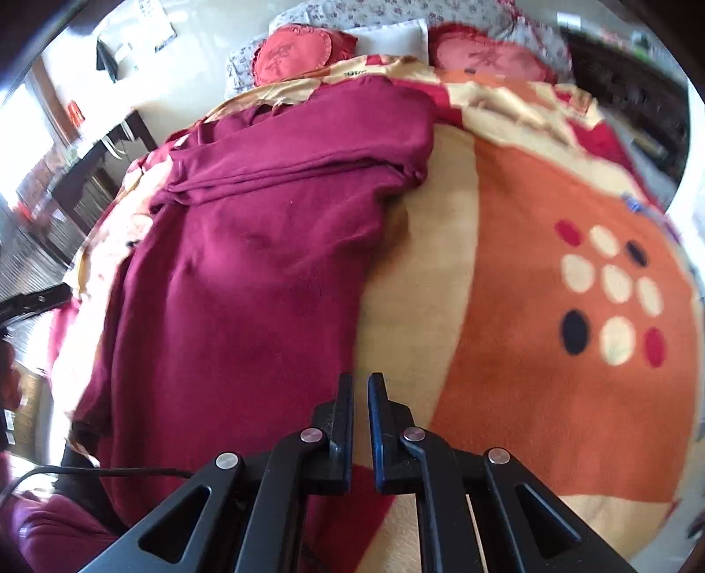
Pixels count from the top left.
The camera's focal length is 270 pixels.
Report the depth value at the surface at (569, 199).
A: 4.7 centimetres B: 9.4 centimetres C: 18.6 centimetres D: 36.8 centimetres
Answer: C
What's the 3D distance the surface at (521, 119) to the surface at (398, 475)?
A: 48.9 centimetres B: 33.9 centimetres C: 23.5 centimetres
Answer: A
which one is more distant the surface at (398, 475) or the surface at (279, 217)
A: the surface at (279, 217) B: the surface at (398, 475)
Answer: A
